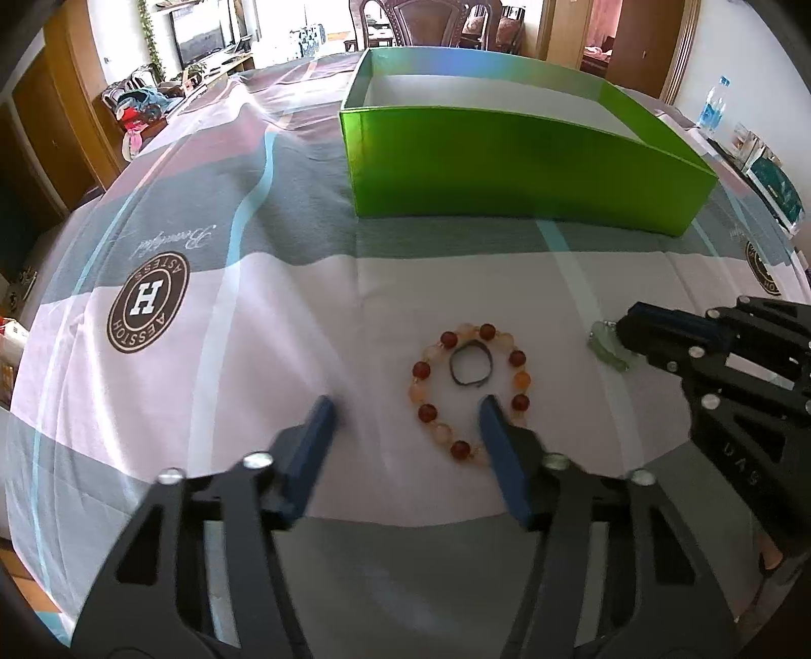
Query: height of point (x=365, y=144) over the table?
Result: 5.3 cm
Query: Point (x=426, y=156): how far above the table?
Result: 4.4 cm
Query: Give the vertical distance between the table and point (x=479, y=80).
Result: 3.7 cm
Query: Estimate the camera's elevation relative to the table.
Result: 12.8 cm
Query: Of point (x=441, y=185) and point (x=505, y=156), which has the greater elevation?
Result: Point (x=505, y=156)
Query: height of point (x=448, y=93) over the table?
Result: 2.1 cm
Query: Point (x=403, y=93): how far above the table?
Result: 1.9 cm
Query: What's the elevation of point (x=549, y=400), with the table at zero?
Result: 0.0 cm
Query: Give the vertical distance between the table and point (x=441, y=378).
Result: 0.0 cm
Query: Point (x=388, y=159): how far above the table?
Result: 4.2 cm
